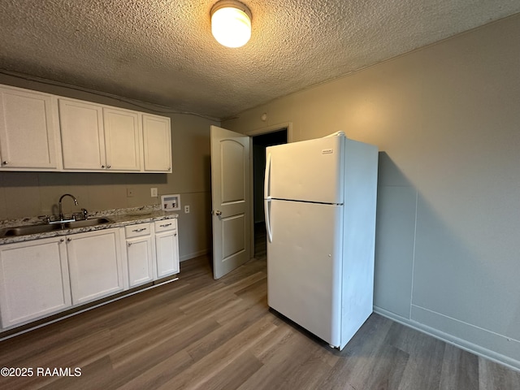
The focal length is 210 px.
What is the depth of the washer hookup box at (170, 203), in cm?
323.0
